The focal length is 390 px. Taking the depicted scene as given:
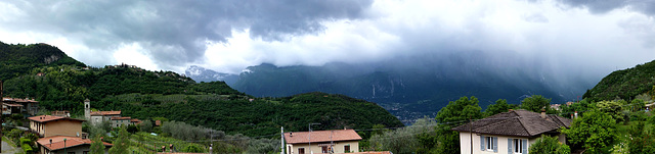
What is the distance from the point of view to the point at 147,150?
4372cm

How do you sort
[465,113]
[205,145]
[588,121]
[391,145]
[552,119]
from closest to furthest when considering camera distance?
[588,121] < [552,119] < [465,113] < [391,145] < [205,145]

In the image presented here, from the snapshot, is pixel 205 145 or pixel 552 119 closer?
pixel 552 119

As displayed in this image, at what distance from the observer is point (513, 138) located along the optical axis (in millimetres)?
26188

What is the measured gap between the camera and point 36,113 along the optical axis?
6688 centimetres

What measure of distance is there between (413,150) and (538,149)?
75.8 ft

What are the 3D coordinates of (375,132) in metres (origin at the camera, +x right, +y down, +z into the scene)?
(7.80, 9.05, 63.09)

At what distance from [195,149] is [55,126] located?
52.2ft

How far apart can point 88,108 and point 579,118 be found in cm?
8221

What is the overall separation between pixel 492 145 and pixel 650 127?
893cm

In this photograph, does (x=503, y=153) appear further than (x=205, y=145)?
No

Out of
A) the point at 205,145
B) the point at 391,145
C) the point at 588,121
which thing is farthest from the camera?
the point at 205,145

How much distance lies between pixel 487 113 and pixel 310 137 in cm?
1830

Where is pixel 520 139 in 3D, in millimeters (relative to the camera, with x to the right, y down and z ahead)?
(12936, 4186, 25828)

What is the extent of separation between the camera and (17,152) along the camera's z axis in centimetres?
3562

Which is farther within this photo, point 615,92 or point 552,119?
point 615,92

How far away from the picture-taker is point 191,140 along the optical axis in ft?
208

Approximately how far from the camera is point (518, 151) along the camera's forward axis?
26.0 m

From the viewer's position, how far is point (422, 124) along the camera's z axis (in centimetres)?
4884

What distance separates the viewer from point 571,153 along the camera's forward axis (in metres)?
26.2

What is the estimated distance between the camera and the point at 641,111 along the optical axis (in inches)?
1417

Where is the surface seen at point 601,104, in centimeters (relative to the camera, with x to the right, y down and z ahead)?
(2870, 290, 4038)

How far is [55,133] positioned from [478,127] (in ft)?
149
